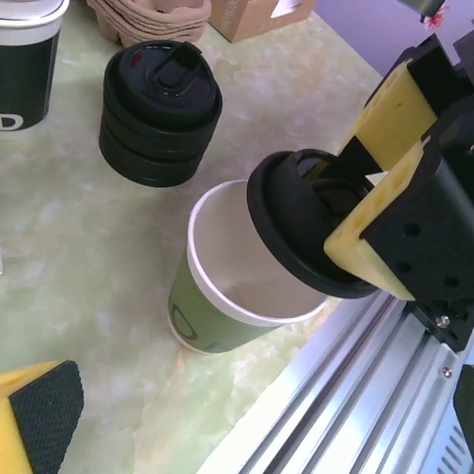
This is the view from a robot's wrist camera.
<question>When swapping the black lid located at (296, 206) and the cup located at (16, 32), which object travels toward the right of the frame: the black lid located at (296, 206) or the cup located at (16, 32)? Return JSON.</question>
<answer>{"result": "the cup"}</answer>
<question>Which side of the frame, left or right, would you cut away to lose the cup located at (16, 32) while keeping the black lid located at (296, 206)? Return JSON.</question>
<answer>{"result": "left"}</answer>
